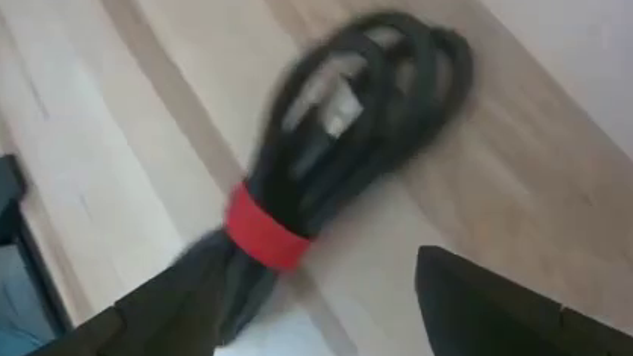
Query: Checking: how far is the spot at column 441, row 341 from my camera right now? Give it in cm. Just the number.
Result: 9.6
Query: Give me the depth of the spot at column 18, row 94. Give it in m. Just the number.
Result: 0.250
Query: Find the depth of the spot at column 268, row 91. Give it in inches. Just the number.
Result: 6.4
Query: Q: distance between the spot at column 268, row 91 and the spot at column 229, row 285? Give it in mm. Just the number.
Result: 64
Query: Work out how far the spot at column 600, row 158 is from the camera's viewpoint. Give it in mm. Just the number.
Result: 117
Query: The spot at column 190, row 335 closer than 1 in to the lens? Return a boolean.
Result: false
